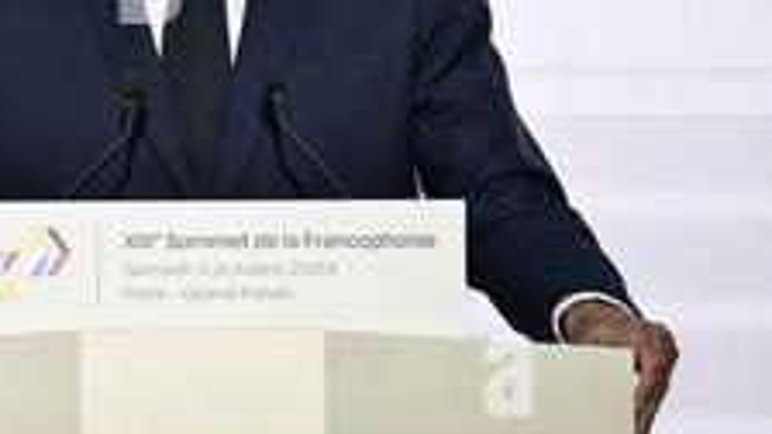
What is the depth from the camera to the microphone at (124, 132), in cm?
427.7
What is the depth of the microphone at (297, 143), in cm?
432.4
